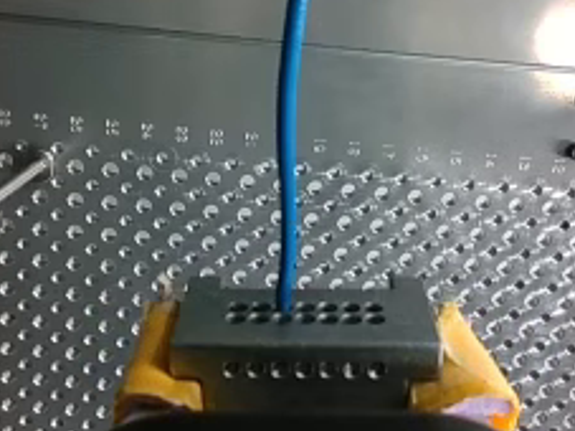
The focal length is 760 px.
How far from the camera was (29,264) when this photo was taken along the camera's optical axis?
1.514ft

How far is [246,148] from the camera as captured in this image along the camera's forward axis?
1.446 ft

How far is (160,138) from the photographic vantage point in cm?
43.9

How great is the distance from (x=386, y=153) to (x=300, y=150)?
50 millimetres

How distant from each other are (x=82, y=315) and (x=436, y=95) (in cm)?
25.1

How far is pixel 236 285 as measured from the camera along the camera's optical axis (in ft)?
1.530

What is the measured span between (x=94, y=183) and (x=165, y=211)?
44 mm

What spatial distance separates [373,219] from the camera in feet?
1.488

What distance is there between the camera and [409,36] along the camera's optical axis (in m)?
0.422

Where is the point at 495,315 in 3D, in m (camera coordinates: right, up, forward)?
(0.129, -0.062, 0.472)

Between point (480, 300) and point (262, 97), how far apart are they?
7.17 inches

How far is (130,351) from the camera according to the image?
0.479 metres

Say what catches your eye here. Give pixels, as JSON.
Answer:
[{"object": "grey connector", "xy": [305, 335]}, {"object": "blue cable", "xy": [290, 97]}]

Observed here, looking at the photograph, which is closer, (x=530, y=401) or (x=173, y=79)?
(x=173, y=79)

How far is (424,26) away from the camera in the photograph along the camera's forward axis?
420 millimetres

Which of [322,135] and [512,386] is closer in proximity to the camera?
[322,135]

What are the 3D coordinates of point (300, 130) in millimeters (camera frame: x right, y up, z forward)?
(7, 49, 437)

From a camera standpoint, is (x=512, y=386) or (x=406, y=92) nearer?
(x=406, y=92)
